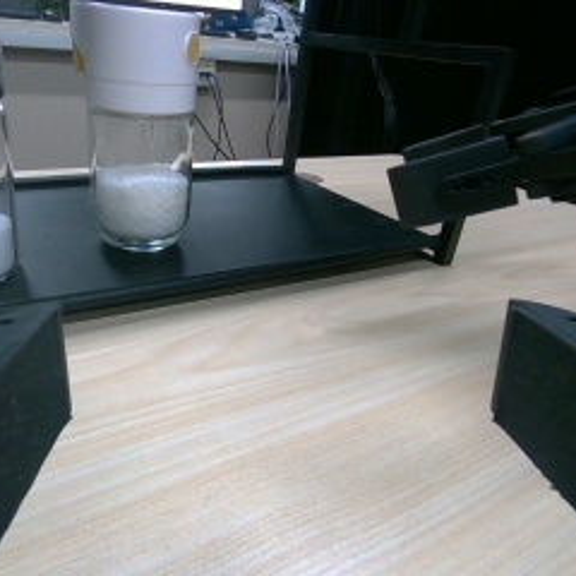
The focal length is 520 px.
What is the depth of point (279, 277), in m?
0.307
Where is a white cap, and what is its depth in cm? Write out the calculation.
Position in the image: (135, 42)
Edges: (75, 57), (198, 57)
Apparent span = 198 − 75 = 123 px
True span ≈ 6.3 cm
Depth = focal length × true span ÷ apparent span = 520 × 6.3 ÷ 123 = 26.6 cm
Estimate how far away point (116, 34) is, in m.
0.249
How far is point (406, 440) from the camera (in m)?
0.198
